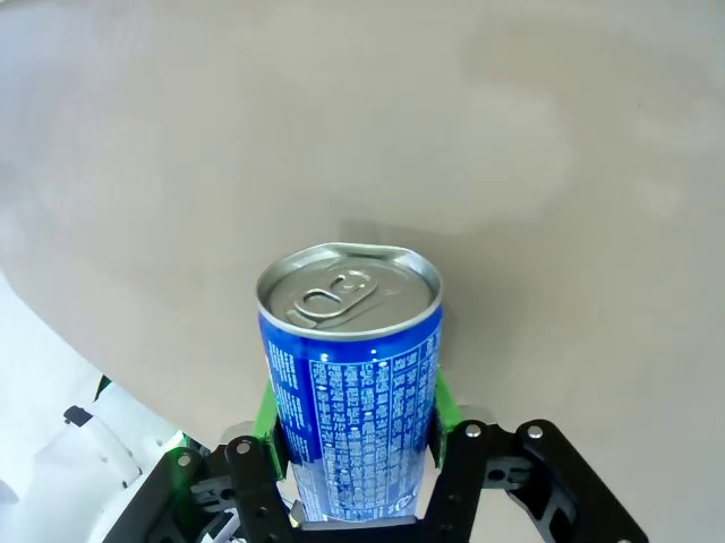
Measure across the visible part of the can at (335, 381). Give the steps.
Real span ~ 4.7 cm
Endpoints: (270, 385), (436, 377)
Span in pixels = sqrt((436 - 270)**2 + (385 - 377)**2) = 166 px
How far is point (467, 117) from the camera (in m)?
0.122
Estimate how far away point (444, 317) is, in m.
0.158
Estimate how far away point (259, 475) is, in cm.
9.2
